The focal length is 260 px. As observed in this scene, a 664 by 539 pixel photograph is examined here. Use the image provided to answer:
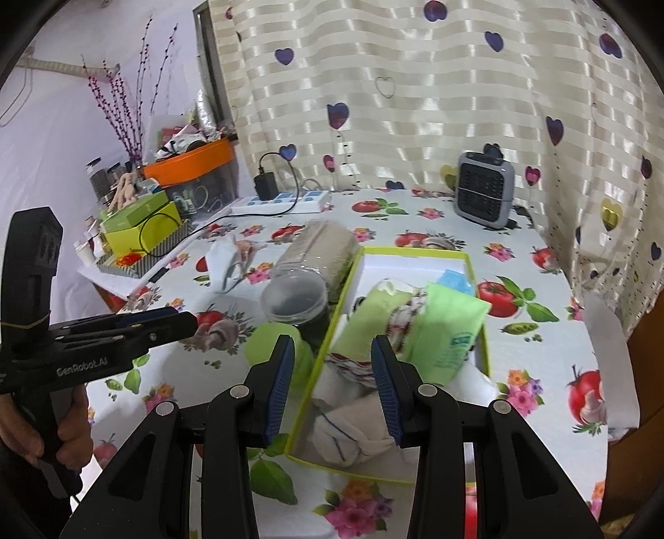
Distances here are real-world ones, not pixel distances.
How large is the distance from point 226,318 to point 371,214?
0.348 metres

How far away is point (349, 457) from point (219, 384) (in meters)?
0.171

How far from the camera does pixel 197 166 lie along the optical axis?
22.42 inches

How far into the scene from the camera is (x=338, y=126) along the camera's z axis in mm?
519

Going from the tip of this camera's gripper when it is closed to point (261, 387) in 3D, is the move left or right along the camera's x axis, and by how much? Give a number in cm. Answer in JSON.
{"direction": "left", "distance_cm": 2.5}

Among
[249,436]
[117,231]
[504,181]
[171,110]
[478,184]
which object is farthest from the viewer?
[171,110]

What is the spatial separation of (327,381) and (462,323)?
13.1cm

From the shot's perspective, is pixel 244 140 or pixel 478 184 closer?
pixel 478 184

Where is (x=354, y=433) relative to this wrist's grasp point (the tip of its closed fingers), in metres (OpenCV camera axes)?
(0.015, 0.069, 0.021)

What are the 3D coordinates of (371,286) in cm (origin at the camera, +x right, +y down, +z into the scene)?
(5.4, 1.0, 33.4)

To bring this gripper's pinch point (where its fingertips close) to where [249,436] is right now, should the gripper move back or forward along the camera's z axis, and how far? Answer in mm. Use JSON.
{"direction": "back", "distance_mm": 65}

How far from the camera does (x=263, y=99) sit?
0.520 meters

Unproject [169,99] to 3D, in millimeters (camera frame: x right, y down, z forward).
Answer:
(-583, -648, 613)

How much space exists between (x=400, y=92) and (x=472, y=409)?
22.69 inches

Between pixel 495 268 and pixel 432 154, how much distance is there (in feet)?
1.057

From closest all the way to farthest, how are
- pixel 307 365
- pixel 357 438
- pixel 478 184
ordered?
1. pixel 357 438
2. pixel 307 365
3. pixel 478 184

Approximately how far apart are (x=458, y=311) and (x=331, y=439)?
15.9cm

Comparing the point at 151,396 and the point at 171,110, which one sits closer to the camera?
the point at 151,396

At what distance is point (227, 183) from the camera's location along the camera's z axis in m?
0.733

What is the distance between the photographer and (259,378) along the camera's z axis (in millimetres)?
86

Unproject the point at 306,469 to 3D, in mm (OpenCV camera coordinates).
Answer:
(-20, 160, 168)

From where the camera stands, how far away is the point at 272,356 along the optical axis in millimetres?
101

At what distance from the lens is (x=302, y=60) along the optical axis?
446mm

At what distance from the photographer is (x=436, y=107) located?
0.427 metres

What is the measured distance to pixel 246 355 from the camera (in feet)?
0.674

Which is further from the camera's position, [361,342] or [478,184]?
[478,184]

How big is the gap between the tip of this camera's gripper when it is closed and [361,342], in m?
0.070
